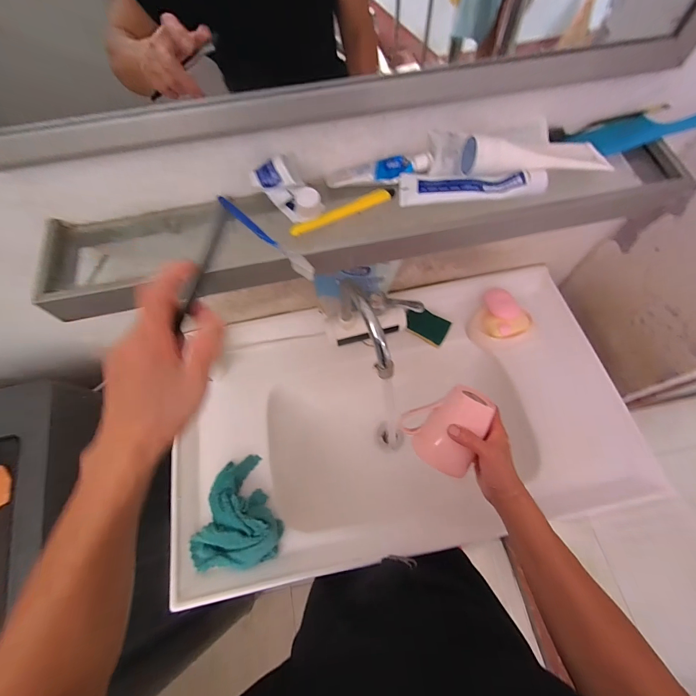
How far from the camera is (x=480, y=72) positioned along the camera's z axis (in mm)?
368

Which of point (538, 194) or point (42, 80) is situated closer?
point (538, 194)

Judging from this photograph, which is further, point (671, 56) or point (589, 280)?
point (589, 280)

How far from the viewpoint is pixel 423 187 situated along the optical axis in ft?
1.284

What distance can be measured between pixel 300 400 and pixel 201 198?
0.437m

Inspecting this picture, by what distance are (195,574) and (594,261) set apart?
36.86 inches

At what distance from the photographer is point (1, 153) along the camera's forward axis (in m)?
0.321

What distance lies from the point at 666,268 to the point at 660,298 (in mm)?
52

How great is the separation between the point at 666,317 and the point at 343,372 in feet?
1.955

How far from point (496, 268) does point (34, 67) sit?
1678mm

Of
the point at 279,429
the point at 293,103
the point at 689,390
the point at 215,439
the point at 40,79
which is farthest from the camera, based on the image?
the point at 689,390

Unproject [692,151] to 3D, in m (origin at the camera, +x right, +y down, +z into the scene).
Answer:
(0.497, -0.284, 0.476)

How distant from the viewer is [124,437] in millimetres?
242

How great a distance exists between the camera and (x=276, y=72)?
878mm

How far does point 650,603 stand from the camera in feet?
4.501

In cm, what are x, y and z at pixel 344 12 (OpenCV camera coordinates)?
(-0.8, -73.5, 72.1)

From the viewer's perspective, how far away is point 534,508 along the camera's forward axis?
0.404 meters

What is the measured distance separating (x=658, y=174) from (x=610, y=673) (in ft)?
1.803

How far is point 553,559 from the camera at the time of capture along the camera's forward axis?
0.369 metres

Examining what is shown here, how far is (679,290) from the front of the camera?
21.22 inches

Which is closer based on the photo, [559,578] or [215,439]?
[559,578]

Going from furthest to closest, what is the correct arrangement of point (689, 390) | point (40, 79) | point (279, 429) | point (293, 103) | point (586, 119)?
1. point (689, 390)
2. point (40, 79)
3. point (279, 429)
4. point (586, 119)
5. point (293, 103)

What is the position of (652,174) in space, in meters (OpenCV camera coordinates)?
(0.390, -0.222, 0.421)
